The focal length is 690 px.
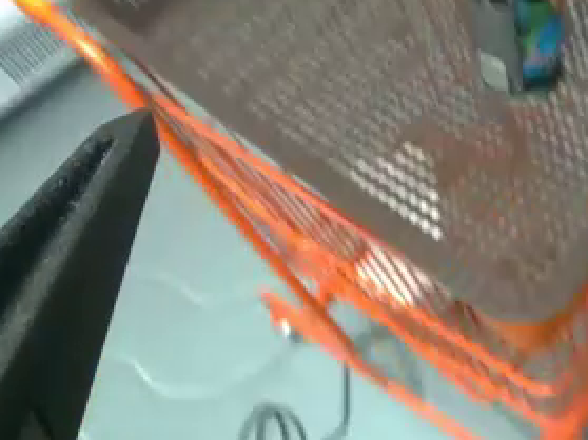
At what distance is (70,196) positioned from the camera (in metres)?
0.100

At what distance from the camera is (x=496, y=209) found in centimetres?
48.1

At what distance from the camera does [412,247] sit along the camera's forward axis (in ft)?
1.343

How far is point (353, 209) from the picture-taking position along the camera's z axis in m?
0.446

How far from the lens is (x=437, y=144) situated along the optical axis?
0.523 metres

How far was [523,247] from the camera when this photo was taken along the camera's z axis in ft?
1.515

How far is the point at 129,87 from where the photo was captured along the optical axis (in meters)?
0.616

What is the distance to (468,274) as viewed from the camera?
0.383m

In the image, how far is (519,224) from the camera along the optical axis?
0.470 m
